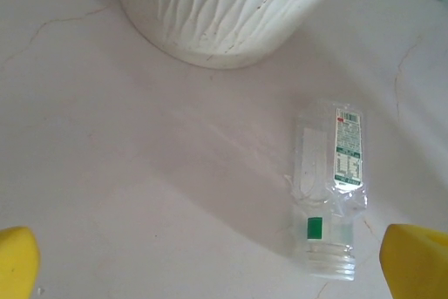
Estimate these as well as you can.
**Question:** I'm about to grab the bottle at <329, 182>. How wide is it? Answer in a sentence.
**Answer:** I'd say 0.067 meters.

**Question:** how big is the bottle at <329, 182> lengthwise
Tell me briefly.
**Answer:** Probably 0.161 meters.

